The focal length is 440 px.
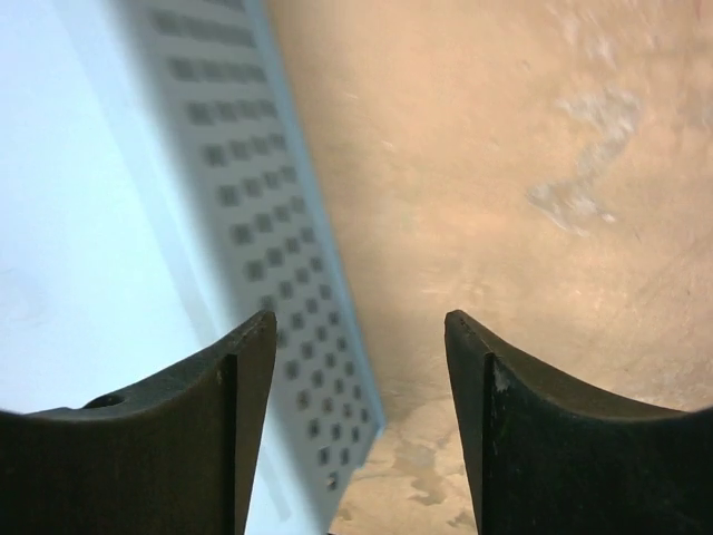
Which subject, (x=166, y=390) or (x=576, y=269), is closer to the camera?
(x=166, y=390)

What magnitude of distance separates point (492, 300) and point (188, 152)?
148 mm

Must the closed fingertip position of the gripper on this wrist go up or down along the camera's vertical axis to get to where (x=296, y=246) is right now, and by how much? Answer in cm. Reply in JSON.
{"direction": "up", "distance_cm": 2.7}

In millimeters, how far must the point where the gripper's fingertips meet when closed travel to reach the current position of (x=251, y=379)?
46

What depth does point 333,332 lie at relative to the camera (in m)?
0.211

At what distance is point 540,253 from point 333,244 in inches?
3.90

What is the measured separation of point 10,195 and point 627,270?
0.249 m

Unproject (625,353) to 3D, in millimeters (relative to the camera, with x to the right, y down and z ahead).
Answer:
(122, 38, 203)

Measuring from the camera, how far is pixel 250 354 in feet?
0.379

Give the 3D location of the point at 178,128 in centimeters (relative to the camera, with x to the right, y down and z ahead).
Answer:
(-5.9, -4.6, 13.8)

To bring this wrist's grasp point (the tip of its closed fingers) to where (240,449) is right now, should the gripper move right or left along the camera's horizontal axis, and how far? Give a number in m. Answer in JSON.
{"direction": "left", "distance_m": 0.029}

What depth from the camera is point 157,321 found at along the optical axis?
0.162m

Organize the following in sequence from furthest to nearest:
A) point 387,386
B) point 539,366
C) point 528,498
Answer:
point 387,386 > point 539,366 > point 528,498

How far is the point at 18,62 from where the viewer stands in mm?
137

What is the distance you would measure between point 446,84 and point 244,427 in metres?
0.154

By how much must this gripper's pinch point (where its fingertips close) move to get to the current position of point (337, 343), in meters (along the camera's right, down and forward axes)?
(-0.012, 0.018, 0.062)

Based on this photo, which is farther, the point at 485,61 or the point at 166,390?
the point at 485,61

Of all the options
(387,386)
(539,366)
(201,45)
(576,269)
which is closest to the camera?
(539,366)

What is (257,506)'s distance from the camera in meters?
0.179

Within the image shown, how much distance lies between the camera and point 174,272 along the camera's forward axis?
15.1cm

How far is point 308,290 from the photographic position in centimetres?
19.4

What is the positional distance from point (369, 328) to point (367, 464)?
9.5cm

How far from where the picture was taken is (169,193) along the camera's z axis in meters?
0.139

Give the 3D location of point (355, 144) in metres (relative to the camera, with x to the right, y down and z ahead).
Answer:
(-0.004, -0.060, 0.202)

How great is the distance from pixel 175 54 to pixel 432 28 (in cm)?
10.1

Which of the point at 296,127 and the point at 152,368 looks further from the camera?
the point at 296,127

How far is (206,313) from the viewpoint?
0.501ft
